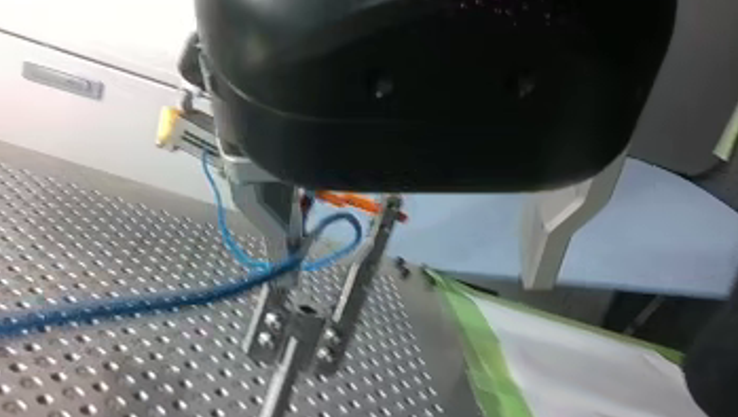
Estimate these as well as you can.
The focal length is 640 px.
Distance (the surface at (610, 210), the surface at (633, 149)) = 35 centimetres.
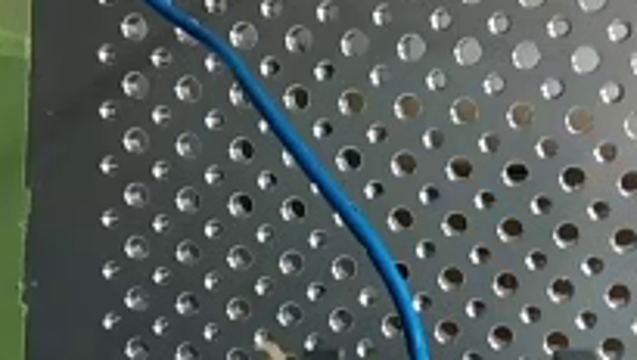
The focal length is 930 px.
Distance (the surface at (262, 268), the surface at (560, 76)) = 13 centimetres.
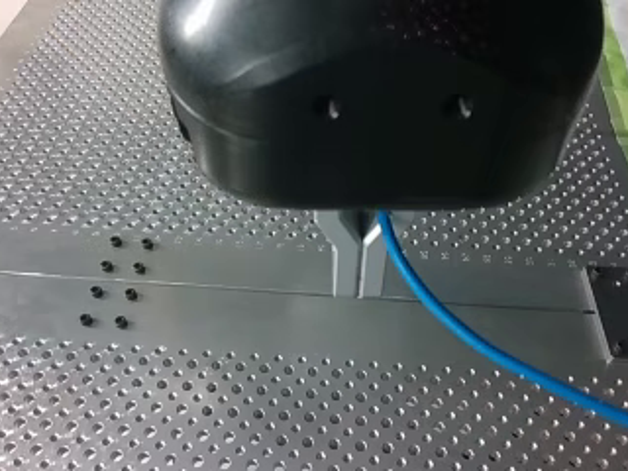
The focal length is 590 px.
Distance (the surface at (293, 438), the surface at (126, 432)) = 13 centimetres.
